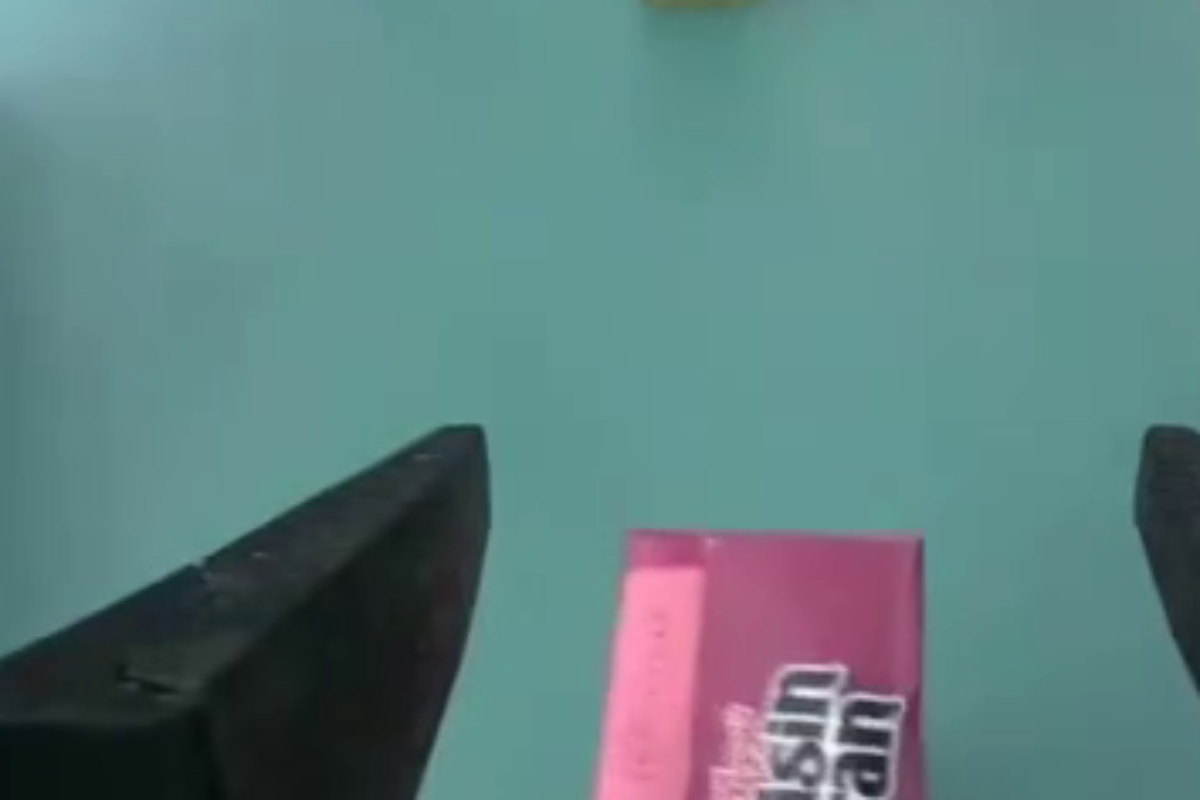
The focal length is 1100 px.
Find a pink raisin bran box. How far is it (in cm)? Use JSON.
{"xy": [757, 777], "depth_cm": 12.9}
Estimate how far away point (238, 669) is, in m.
0.062
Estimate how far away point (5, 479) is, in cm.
29.8
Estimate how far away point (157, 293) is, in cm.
33.2
